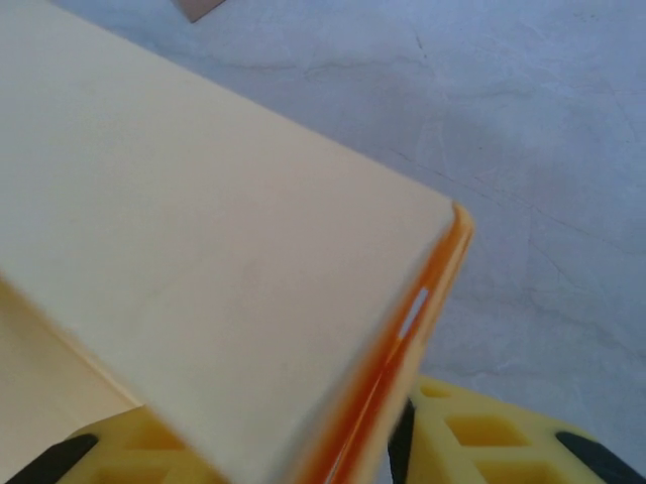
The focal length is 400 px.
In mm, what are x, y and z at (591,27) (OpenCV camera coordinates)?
(147, -116, 212)

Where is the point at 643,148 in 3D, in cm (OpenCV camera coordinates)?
(15.2, -4.4, 18.4)

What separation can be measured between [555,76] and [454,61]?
0.05 m

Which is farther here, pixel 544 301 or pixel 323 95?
pixel 323 95

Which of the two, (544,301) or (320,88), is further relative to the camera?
(320,88)

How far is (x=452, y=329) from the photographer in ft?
0.57

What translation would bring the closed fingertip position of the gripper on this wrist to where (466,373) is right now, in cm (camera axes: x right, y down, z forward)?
(6.1, 2.0, 7.3)

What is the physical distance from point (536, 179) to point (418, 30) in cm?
11.5

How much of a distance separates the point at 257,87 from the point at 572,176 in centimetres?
17.9

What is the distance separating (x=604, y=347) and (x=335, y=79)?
0.19 metres

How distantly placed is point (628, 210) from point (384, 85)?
0.14 m

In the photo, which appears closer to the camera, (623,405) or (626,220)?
(623,405)

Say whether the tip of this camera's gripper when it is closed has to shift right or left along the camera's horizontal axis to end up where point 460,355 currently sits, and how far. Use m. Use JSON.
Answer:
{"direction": "right", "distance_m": 0.059}

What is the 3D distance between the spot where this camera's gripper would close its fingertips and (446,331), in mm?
97

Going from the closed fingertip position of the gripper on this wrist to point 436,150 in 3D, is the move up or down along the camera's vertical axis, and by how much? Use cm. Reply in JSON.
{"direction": "up", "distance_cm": 8.3}

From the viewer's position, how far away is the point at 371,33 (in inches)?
9.43

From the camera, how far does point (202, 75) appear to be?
254mm

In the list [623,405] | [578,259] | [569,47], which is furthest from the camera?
[569,47]

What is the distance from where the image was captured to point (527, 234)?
18.0 centimetres

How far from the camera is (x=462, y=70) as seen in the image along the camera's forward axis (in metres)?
0.22

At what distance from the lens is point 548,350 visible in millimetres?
163

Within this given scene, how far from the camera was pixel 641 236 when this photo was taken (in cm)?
17.1

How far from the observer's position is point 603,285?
167mm

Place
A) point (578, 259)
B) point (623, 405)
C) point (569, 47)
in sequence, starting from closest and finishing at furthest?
point (623, 405) → point (578, 259) → point (569, 47)

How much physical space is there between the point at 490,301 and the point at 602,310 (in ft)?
0.14

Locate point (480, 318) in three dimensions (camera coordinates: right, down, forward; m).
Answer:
(0.071, 0.033, 0.172)

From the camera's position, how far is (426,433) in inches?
2.46
